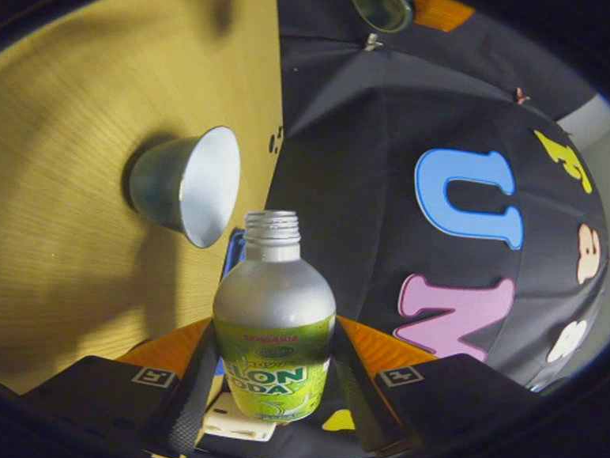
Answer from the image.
From the camera's point of view, which is nearer: the spot at column 354, row 62 or the spot at column 308, row 301?
The spot at column 308, row 301
The spot at column 311, row 302 and the spot at column 394, row 283: which one is nearer to the camera?
The spot at column 311, row 302
Distance between the spot at column 394, row 283 and the spot at column 354, row 62 please
Spell it out.
Sixty-two centimetres
Give the depth of the spot at column 309, row 221 relative to the camera. Spell it out.
Sixty-five centimetres
Please tell me the depth of the spot at column 257, row 278 as seen from the camera. Spell it out.
Eleven centimetres
For this image, determine the depth of the spot at column 244, row 398. Spell it out.
Eleven centimetres
